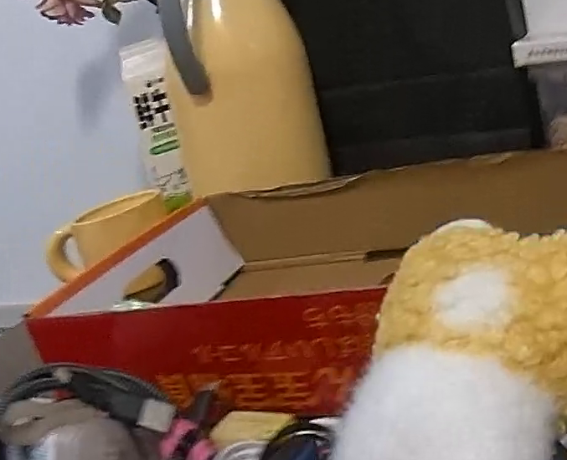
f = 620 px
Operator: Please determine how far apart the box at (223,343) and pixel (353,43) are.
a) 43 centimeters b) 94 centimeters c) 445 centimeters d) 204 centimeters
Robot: a) 43 centimeters
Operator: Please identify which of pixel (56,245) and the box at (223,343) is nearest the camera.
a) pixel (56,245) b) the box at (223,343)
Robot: b) the box at (223,343)
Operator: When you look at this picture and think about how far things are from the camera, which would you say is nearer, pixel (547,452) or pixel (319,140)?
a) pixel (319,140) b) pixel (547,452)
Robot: b) pixel (547,452)
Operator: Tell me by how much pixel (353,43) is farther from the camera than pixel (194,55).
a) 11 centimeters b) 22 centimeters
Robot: a) 11 centimeters
